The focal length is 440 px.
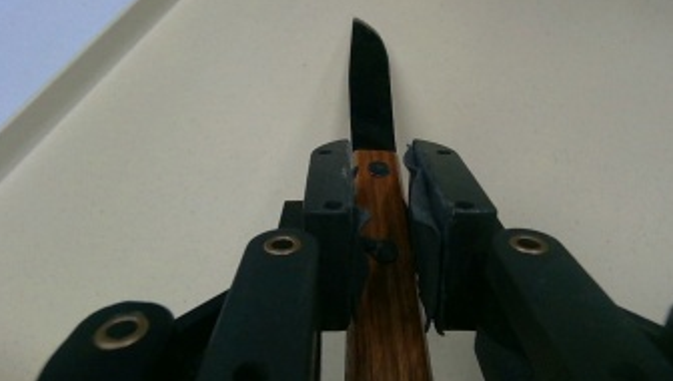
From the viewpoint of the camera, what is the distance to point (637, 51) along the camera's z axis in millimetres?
162

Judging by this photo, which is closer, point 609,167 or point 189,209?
point 609,167

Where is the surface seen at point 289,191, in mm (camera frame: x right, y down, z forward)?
(-17, 0, 156)

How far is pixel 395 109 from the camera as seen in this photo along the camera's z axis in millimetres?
169

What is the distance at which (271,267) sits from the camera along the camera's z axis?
7.1cm

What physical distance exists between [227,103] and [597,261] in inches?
5.91

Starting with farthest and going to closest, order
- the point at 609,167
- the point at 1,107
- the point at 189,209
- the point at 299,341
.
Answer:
the point at 1,107 → the point at 189,209 → the point at 609,167 → the point at 299,341

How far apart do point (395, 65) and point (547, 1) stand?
7.5 cm

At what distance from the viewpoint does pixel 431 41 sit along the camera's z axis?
0.187 m

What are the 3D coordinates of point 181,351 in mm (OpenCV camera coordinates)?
(-23, 24, 65)

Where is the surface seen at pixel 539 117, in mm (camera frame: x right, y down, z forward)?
(73, -26, 154)

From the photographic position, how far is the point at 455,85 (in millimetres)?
170

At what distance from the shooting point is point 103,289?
14.7cm

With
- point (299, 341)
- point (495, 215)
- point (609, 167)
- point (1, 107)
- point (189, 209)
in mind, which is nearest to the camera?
point (299, 341)

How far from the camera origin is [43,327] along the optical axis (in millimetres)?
143

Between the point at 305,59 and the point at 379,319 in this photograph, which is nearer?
the point at 379,319

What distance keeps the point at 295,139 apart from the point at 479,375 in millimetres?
104

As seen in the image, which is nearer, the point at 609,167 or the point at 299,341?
the point at 299,341

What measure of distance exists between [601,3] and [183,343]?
20.5 cm

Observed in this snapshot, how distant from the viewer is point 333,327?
0.280ft

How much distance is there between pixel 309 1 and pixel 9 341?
18.7 cm

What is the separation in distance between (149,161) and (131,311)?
0.404 ft

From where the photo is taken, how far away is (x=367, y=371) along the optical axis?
81mm
